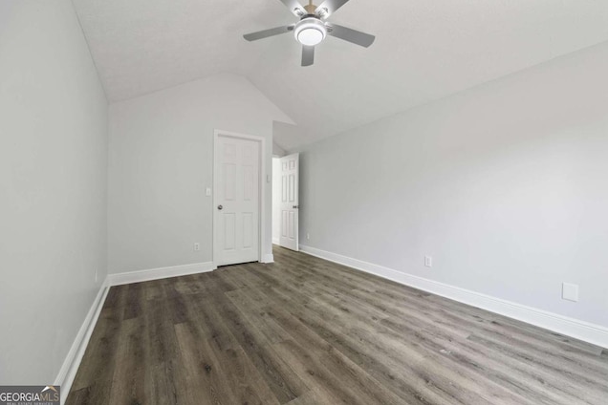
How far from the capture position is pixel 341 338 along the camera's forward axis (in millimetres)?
1959

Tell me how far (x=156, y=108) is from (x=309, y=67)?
218 cm

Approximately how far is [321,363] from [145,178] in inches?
125

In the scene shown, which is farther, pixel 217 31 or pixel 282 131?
pixel 282 131

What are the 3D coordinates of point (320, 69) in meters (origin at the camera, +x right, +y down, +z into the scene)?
(0.22, -1.72, 3.16)

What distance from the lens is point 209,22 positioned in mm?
2379

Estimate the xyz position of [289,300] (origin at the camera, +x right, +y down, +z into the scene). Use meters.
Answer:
(-0.16, 1.07, 2.69)

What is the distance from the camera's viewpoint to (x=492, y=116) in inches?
98.7

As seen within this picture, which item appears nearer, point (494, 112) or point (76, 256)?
point (76, 256)

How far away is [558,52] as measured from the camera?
208cm

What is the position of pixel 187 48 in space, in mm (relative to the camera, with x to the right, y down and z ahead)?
(-1267, -1684, 2677)

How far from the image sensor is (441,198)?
9.61 feet

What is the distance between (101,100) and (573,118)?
4571 mm

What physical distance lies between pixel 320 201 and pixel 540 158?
3226 mm

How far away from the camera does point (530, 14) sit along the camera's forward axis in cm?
189

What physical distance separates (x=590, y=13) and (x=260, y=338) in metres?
3.48

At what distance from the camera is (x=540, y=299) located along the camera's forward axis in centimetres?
221

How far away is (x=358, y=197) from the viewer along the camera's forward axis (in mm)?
4008

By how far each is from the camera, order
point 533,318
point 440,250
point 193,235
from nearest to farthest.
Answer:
point 533,318 < point 440,250 < point 193,235

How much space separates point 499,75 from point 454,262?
1994mm

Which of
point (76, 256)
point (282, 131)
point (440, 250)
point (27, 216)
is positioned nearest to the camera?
point (27, 216)

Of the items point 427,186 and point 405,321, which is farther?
point 427,186

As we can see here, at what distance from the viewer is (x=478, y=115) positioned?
8.57 ft
